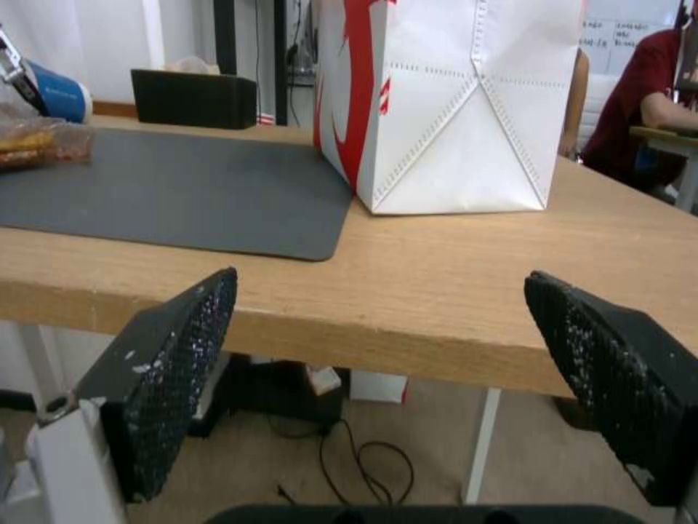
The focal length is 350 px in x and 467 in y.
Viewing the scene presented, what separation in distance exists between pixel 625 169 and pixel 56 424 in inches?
83.56

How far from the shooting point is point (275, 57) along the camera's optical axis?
1364 mm

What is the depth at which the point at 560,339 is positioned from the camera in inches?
4.06

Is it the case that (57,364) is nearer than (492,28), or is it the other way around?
(492,28)

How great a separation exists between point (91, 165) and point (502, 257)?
1.477ft

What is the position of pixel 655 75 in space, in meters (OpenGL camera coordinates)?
(1.293, 0.587, -1.476)

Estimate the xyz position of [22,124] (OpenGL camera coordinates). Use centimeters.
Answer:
(-35.4, 11.1, -38.2)

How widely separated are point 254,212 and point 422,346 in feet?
0.64

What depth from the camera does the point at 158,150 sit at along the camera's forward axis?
50.6 cm

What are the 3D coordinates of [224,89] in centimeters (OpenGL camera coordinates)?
(-24.8, 25.6, -70.3)

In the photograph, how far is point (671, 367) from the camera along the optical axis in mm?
74

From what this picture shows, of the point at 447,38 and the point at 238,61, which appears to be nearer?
the point at 447,38

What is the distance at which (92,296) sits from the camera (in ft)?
0.67

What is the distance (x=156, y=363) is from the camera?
7.5 cm

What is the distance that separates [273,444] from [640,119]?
1.82 meters

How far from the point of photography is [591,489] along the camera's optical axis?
1.12m

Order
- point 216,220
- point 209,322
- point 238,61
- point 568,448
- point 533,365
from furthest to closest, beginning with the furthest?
point 568,448 > point 238,61 > point 216,220 > point 533,365 > point 209,322

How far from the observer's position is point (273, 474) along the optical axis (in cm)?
108.3

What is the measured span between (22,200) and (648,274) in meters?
0.52

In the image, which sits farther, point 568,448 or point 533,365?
point 568,448

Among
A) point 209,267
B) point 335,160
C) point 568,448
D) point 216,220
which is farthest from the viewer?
point 568,448

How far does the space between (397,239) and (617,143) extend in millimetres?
1875

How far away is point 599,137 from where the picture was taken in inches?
68.51
